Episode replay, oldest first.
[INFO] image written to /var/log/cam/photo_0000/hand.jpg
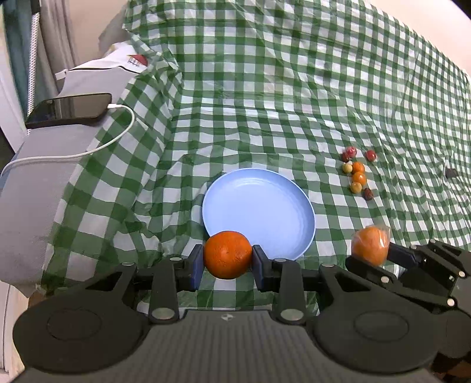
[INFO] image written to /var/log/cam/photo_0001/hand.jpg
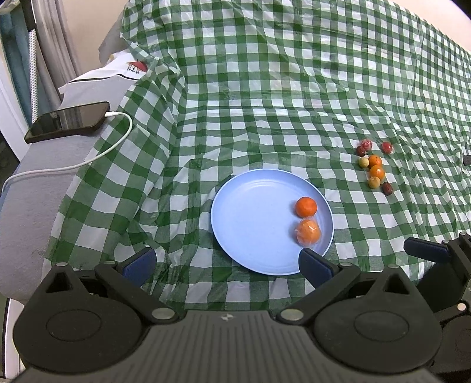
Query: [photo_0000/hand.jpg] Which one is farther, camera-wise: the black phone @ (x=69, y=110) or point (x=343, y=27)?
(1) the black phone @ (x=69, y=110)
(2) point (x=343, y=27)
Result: 2
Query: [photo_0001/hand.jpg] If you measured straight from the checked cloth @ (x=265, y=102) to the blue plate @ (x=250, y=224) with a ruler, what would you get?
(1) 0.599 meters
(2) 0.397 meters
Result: 2
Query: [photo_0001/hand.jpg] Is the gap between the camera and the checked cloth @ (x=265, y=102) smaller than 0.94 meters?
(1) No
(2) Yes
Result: 2
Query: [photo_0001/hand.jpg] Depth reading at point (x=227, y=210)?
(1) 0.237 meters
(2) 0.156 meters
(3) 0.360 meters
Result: 3
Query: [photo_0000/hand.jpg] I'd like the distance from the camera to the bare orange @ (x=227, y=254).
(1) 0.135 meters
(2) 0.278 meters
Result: 1
